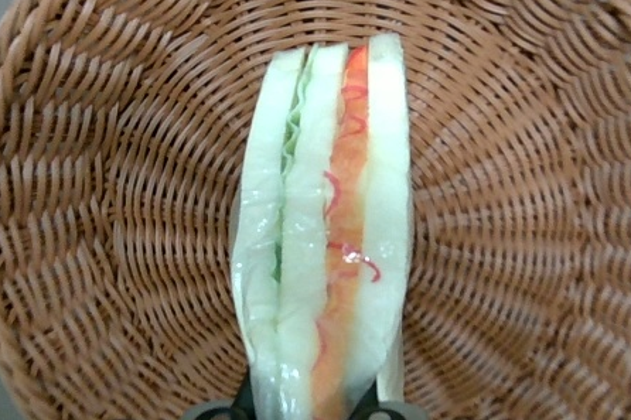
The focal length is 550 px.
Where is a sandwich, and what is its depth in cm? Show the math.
Location: (320, 280)
Opposite edges: (232, 284), (406, 284)
Size in the image = 406 - 232 = 174 px
Physical size ≈ 4.3 cm
Distance = focal length × physical size / size in the image = 550 × 4.3 / 174 = 13.6 cm
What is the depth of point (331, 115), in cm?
14.9
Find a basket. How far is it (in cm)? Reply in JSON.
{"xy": [85, 137], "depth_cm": 23.5}
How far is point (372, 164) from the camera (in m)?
0.143
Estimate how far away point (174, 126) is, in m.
0.242
